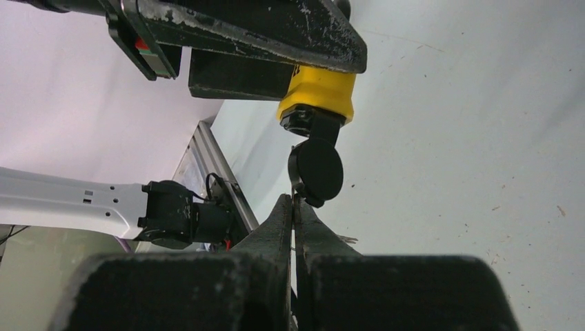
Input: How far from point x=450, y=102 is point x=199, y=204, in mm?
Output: around 368 mm
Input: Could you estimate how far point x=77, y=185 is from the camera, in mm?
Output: around 352 mm
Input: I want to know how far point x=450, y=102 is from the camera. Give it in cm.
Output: around 26.7 cm
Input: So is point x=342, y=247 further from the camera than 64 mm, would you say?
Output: yes
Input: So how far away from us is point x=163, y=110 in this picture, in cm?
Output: around 65.9 cm
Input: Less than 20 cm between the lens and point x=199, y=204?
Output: no
